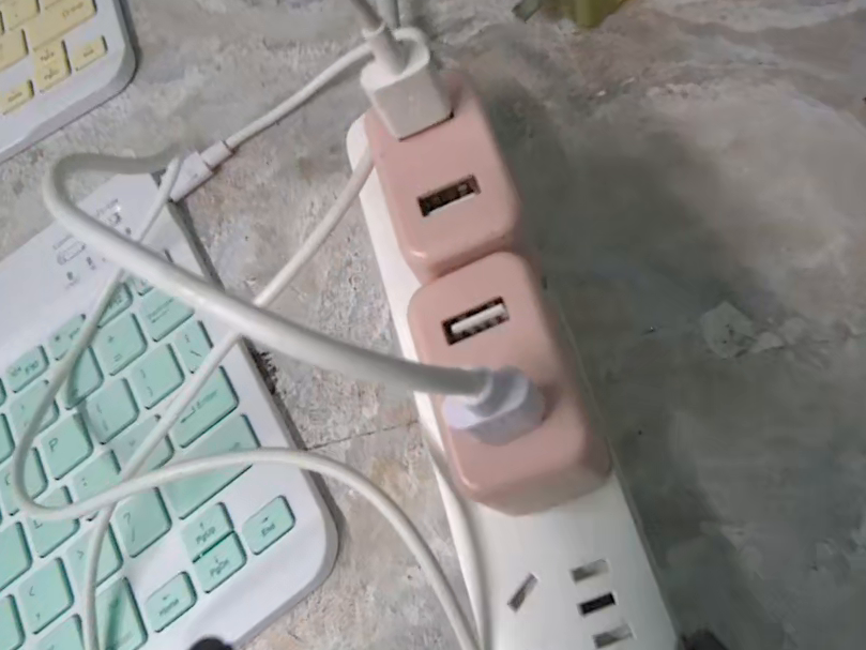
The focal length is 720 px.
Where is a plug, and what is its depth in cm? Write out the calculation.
Position in the image: (482, 321)
Opposite edges: (441, 413), (569, 360)
Apparent size = sqrt((569 - 441)^2 + (413 - 360)^2) = 139 px
True size: about 2.4 cm
Depth = focal length * true size / apparent size = 720 * 2.4 / 139 = 12.4 cm
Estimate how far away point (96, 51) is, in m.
0.274
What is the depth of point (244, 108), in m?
0.251
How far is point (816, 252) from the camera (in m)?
0.190
